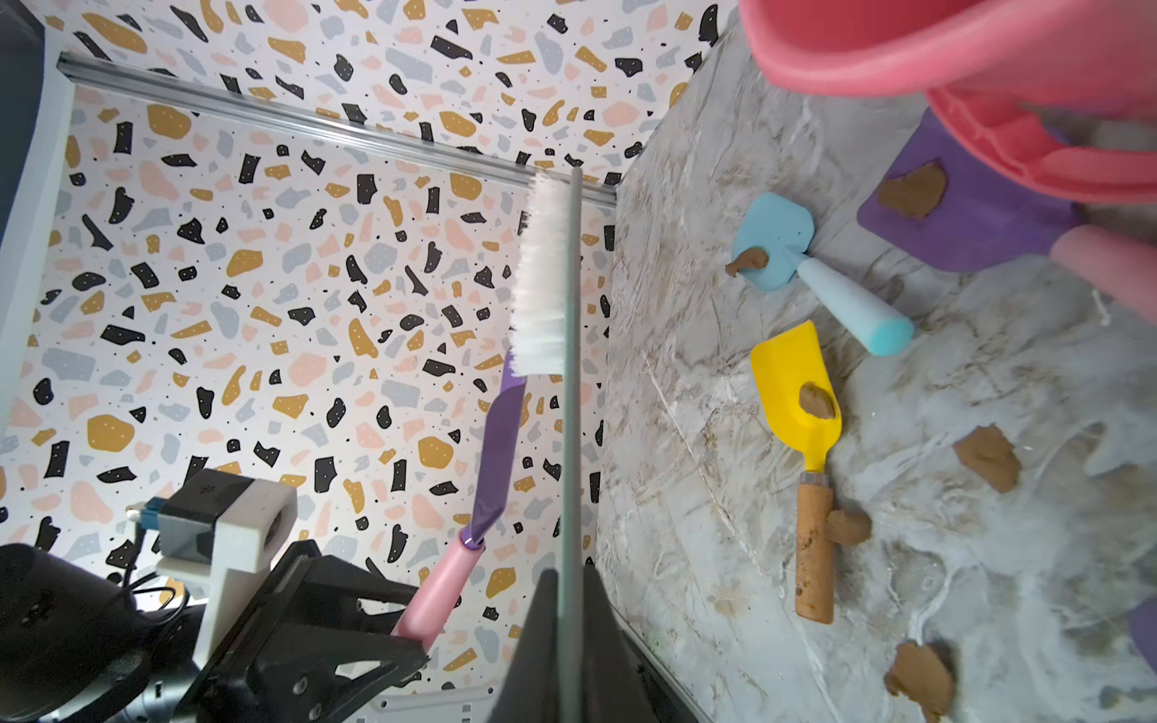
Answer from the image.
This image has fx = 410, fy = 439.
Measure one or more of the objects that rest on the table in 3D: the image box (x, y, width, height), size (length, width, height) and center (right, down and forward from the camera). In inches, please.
- yellow shovel with wooden handle: [751, 321, 91, 303]; [7.3, 2.0, 1.2]; [6.4, 2.7, 12.0] in
- light blue shovel: [732, 193, 182, 163]; [7.5, 2.5, 1.2]; [6.9, -2.4, 12.6] in

